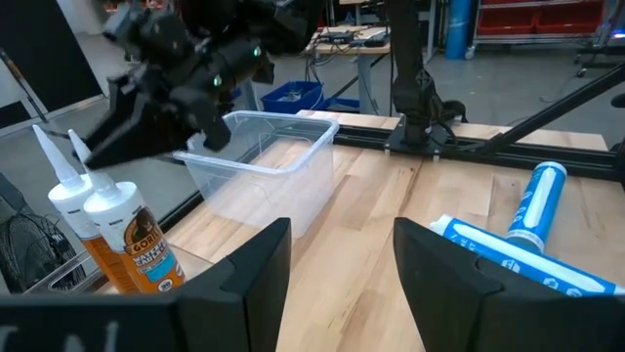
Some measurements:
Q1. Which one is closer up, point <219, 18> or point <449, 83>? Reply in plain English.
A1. The nearer one is point <219, 18>.

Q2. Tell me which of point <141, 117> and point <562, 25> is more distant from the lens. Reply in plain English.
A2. Point <562, 25>, it's more distant.

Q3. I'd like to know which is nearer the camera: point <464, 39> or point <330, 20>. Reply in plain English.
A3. The closer one is point <464, 39>.

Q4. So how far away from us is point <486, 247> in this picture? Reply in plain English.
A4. 0.42m.

